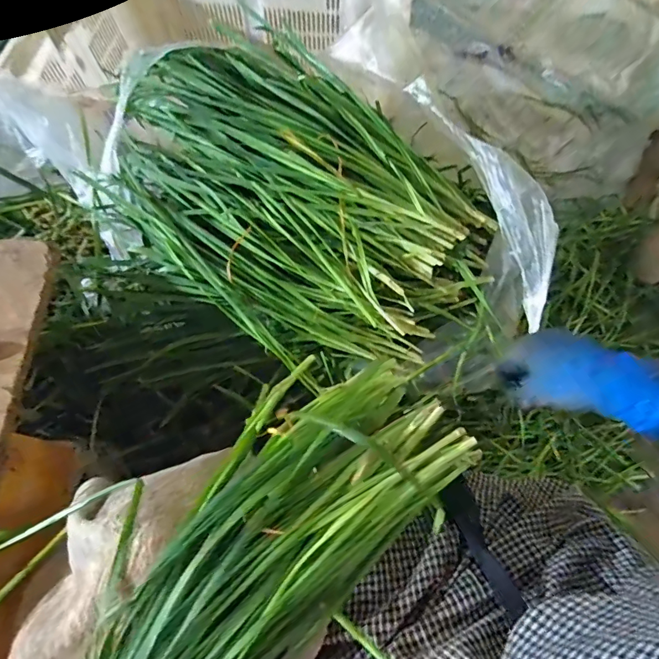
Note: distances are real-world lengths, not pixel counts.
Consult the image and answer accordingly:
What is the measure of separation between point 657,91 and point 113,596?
1576 mm

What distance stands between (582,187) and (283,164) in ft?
2.898

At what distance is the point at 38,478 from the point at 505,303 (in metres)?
0.624

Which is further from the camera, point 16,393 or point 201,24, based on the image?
point 201,24

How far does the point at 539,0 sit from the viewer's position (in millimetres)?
1337

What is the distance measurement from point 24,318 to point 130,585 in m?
0.306

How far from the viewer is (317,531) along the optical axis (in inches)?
12.08

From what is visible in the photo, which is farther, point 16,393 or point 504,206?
point 504,206

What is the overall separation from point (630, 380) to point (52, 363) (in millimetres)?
693

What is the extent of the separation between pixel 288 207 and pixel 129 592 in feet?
1.339

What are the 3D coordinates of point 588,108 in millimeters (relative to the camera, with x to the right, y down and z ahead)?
(718, -614, 1160)

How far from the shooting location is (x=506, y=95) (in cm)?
114.5

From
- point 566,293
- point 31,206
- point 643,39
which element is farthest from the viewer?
point 643,39

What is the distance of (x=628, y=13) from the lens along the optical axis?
1193 mm

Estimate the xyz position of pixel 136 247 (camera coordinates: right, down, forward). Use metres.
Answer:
(-0.241, -0.102, 0.521)

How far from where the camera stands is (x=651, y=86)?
3.735 feet

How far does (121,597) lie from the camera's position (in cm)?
29.3

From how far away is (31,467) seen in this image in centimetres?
48.2

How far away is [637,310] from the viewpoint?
89.9 cm

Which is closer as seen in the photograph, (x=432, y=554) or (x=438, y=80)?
(x=432, y=554)

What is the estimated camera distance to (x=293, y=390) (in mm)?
555

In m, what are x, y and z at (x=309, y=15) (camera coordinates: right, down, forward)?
(-0.044, -0.686, 0.914)

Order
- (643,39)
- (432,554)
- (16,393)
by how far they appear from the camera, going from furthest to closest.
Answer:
(643,39) > (16,393) > (432,554)
